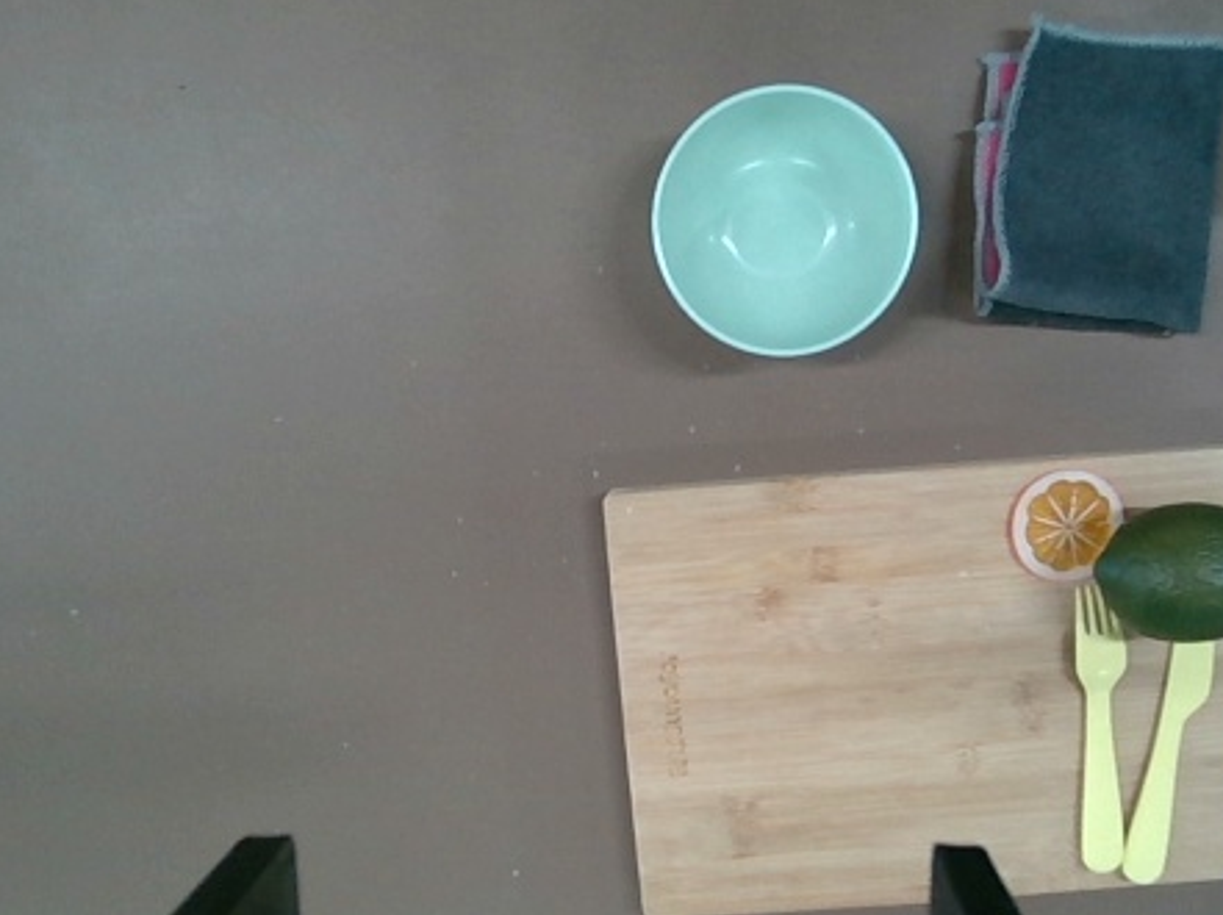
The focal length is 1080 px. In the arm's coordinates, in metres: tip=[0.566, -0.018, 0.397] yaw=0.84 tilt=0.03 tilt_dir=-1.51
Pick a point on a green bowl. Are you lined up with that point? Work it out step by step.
Green bowl: pixel (783, 212)
Spot straight below the gripper: (684, 489)
Gap right in the picture ≈ 0.051 m
Gap up in the picture ≈ 0.137 m
Picture right, in the arm's axes = (cos(yaw), sin(yaw)) = (cos(0.84), sin(0.84)) = (0.667, 0.745)
Picture up, in the arm's axes = (-sin(yaw), cos(yaw)) = (-0.745, 0.667)
Move = gap right × picture right + gap up × picture up = 0.051 × (0.667, 0.745) + 0.137 × (-0.745, 0.667) = (-0.068, 0.129) m
Goal = tip + move = (0.566, -0.018) + (-0.068, 0.129) = (0.498, 0.111) m
Length of the move = √((-0.068)² + 0.129²) = 0.146 m
Lined up (within 0.02 m)? 0.146 ≥ 0.02, so no
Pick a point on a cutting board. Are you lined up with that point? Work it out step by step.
Cutting board: pixel (849, 697)
Spot straight below the gripper: (684, 489)
Gap right in the picture ≈ 0.085 m
Gap up in the picture ≈ -0.112 m
Picture right, in the arm's axes = (cos(yaw), sin(yaw)) = (cos(0.84), sin(0.84)) = (0.667, 0.745)
Picture up, in the arm's axes = (-sin(yaw), cos(yaw)) = (-0.745, 0.667)
Move = gap right × picture right + gap up × picture up = 0.085 × (0.667, 0.745) + (-0.112) × (-0.745, 0.667) = (0.140, -0.011) m
Goal = tip + move = (0.566, -0.018) + (0.140, -0.011) = (0.706, -0.029) m
Length of the move = √(0.140² + (-0.011)²) = 0.140 m
Lined up (within 0.02 m)? 0.140 ≥ 0.02, so no
